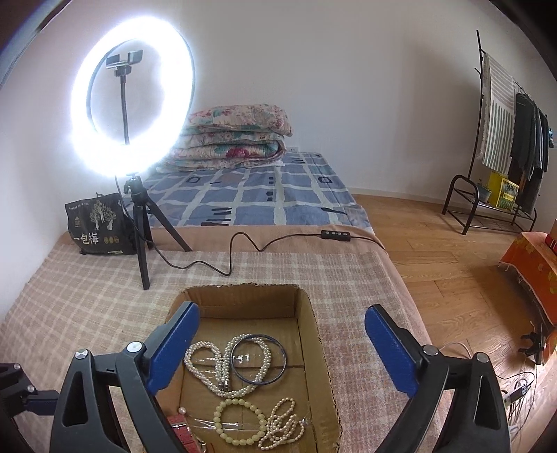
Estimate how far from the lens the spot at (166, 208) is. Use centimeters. 63.9
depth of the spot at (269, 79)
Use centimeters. 112.6
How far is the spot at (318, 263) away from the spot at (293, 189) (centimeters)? 44.6
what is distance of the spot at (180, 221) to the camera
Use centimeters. 58.3
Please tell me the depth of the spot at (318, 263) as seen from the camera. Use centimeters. 41.0
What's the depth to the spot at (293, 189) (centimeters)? 78.5
